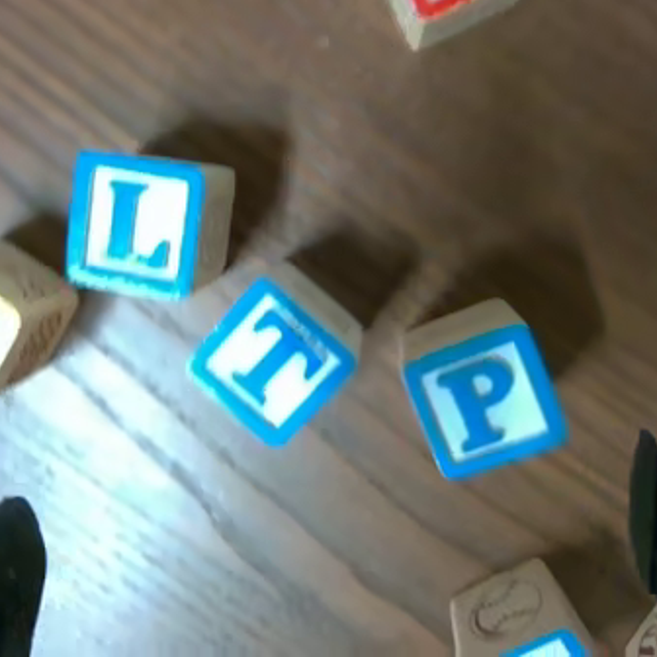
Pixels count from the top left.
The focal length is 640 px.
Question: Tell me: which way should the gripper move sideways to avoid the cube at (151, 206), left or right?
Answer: right

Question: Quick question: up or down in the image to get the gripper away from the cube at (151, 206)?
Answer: down

